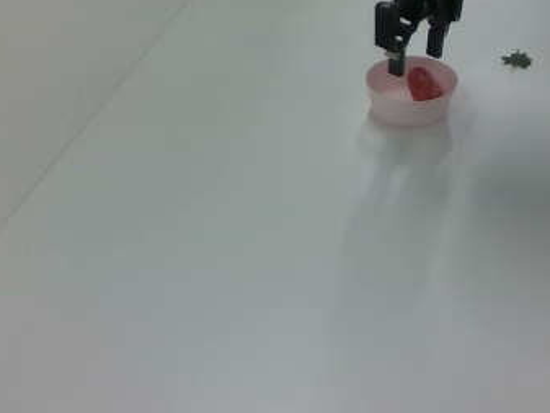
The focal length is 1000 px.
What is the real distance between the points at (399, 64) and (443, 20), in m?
0.079
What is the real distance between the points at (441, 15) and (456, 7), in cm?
3.5
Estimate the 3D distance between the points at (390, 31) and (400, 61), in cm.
5.8
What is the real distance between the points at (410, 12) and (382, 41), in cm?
4.8
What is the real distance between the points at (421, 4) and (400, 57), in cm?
7.3
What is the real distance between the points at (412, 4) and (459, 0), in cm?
9.4
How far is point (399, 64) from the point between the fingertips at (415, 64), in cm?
4.5
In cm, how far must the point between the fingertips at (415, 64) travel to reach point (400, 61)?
4.5
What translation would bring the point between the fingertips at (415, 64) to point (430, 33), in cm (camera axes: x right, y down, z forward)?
2.0, -4.1, 0.6
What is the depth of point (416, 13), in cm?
121.2
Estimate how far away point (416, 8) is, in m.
1.212
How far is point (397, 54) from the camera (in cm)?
123.5
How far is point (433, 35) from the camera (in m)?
1.284
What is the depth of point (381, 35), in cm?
122.1
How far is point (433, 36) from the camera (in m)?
1.285
